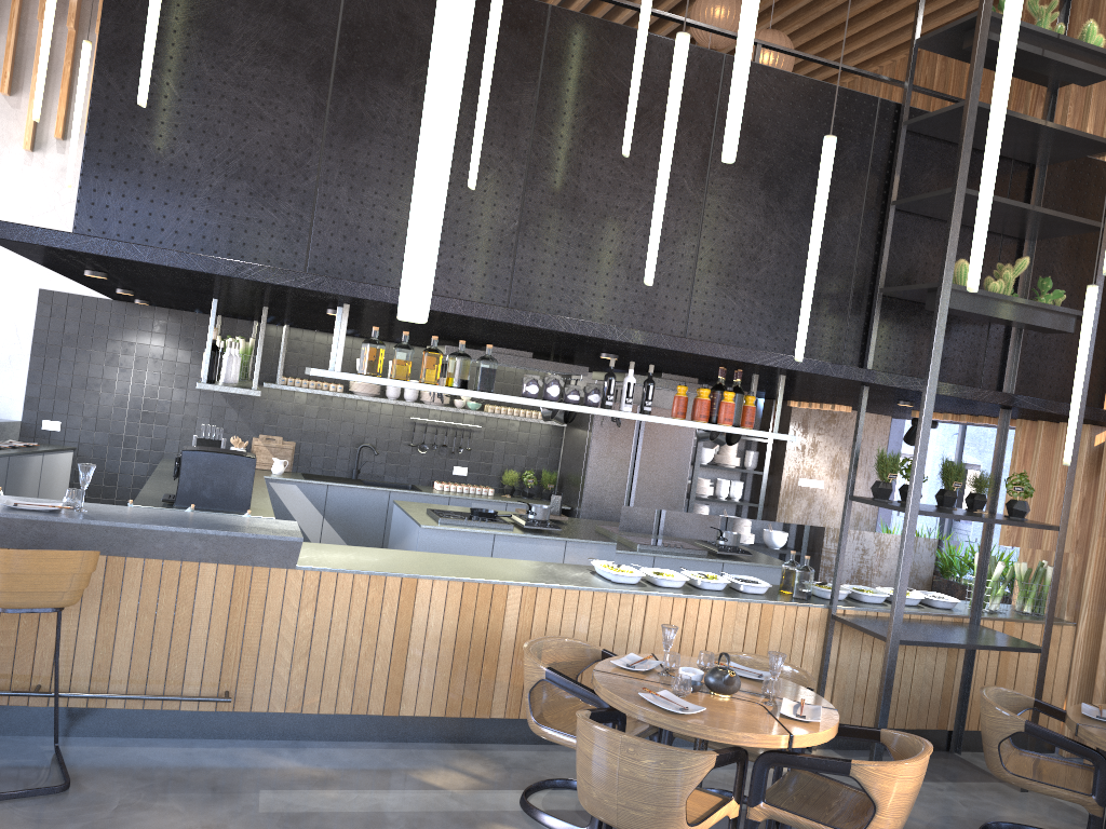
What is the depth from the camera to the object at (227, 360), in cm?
691.0
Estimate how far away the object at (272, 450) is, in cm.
925.9
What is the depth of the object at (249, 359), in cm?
861.5
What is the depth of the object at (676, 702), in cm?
400.0
